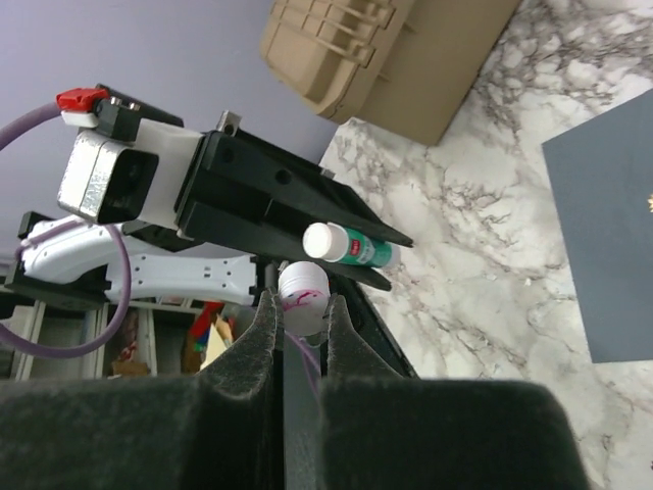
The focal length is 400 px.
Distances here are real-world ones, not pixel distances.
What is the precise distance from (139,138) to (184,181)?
0.112 ft

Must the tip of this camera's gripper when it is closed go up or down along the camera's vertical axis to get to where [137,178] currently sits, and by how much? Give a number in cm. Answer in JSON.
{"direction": "up", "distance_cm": 5.6}

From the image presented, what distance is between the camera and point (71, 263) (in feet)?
1.420

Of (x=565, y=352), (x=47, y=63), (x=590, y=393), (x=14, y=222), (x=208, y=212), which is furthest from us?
(x=14, y=222)

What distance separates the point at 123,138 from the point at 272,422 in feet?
0.590

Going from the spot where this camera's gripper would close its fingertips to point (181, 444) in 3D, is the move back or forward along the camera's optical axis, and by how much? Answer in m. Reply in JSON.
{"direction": "back", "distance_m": 0.110}

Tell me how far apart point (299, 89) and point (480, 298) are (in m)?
0.302

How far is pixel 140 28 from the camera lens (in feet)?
1.991

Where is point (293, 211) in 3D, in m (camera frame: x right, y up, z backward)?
(-0.022, 0.022, -0.243)

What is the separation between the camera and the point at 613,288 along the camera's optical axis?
0.335 meters

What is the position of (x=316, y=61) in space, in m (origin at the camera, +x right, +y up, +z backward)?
(-0.013, 0.190, -0.406)

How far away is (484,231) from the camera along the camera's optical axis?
1.490 feet

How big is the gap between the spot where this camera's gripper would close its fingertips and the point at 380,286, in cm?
8.4

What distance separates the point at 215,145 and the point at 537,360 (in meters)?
0.347

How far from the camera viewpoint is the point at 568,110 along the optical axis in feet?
1.306

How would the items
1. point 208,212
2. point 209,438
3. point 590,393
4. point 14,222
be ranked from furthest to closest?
point 14,222 → point 590,393 → point 208,212 → point 209,438

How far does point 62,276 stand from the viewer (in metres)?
0.451

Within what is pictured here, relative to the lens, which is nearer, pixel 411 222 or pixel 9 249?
pixel 411 222

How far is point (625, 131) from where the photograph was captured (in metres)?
0.351

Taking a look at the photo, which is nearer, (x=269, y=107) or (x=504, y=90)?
(x=504, y=90)

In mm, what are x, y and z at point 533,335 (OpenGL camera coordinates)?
(198, -85, -386)

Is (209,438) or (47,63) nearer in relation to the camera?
(209,438)

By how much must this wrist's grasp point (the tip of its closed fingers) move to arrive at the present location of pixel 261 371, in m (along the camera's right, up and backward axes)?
(-0.008, -0.005, 0.070)

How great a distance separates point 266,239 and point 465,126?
0.374m

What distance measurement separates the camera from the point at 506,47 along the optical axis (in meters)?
0.474

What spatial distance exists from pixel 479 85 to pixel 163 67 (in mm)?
492

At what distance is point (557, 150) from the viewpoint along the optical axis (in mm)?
398
